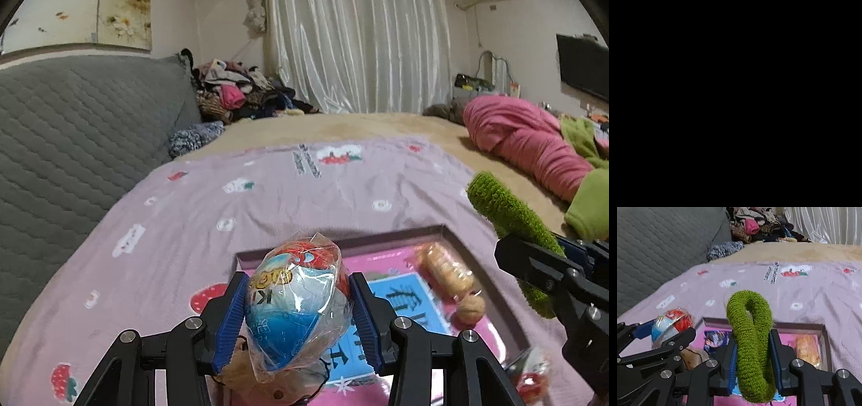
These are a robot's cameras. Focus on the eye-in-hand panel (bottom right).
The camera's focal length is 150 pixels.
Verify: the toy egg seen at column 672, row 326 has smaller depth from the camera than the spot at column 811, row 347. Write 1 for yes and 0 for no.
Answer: 1
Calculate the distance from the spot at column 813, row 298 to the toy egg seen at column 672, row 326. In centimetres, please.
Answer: 39.3
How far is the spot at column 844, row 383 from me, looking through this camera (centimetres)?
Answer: 5.3
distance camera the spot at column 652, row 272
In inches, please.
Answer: 29.4
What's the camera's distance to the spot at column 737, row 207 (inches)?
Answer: 67.5
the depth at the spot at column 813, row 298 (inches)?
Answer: 16.4
